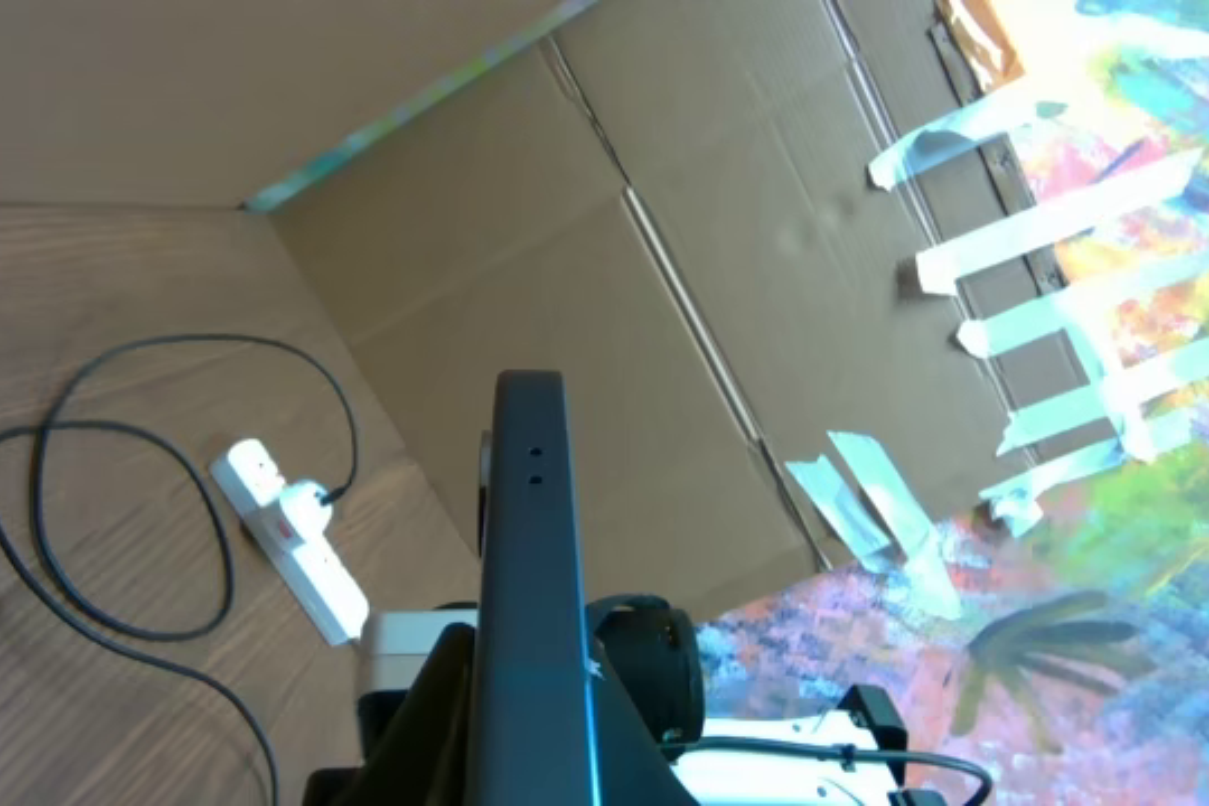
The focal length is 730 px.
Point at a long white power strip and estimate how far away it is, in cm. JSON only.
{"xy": [285, 513], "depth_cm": 62.5}
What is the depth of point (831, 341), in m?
0.929
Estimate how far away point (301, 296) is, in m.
0.960
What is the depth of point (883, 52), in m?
0.847
